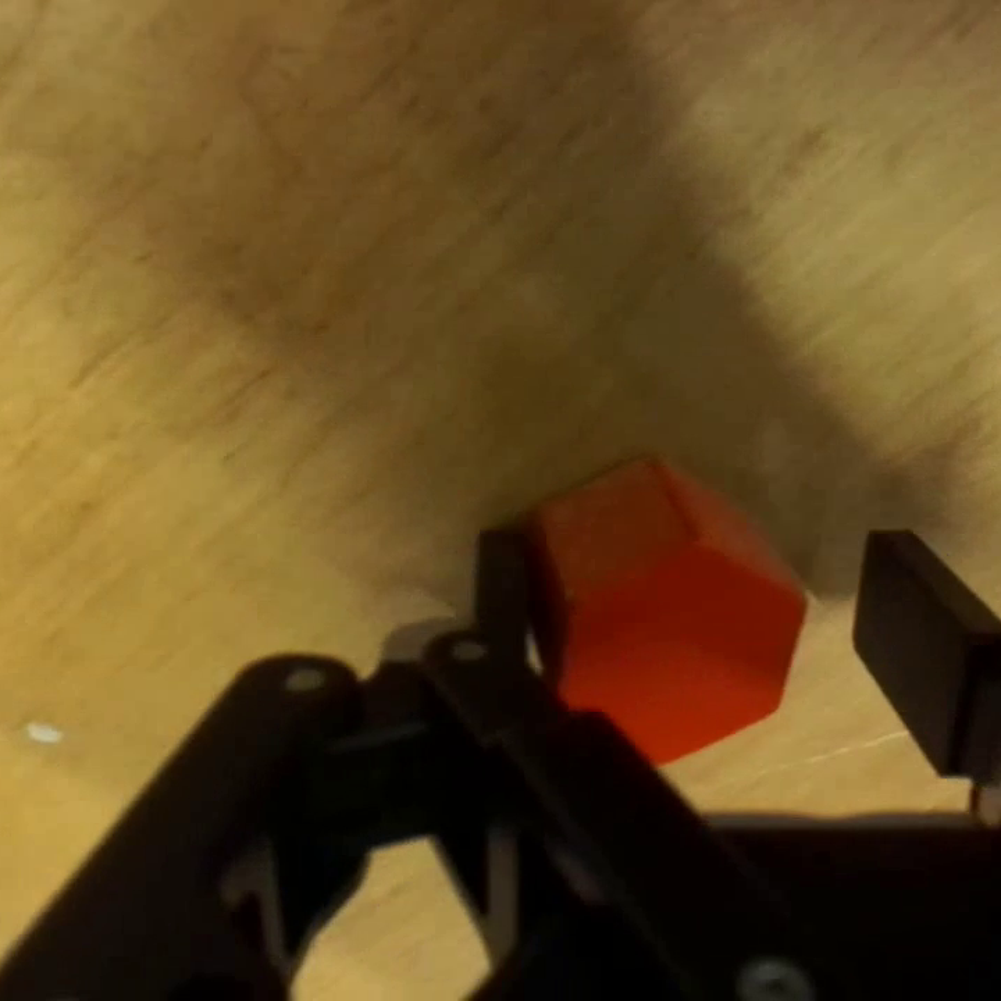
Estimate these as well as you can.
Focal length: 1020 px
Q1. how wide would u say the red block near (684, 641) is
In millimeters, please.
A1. 35 millimeters wide.

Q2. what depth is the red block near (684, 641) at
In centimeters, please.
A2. Estimated at 13.8 centimeters.

